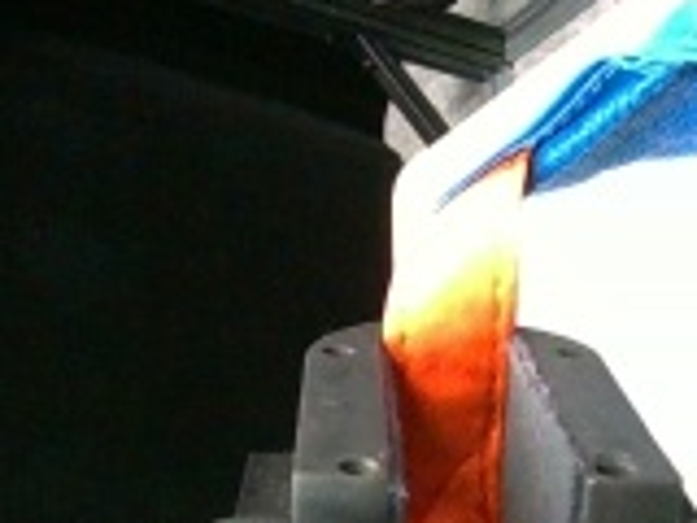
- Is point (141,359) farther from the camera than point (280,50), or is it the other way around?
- Point (280,50) is further away.
